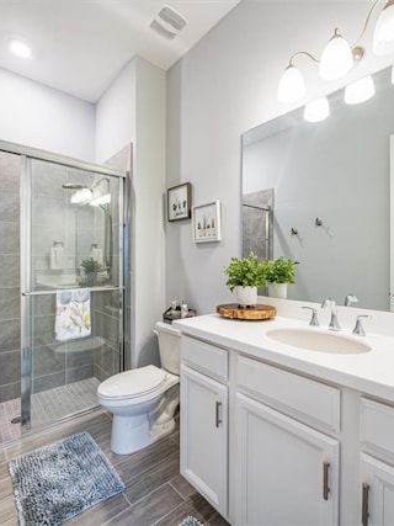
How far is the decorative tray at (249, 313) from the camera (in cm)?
142.7
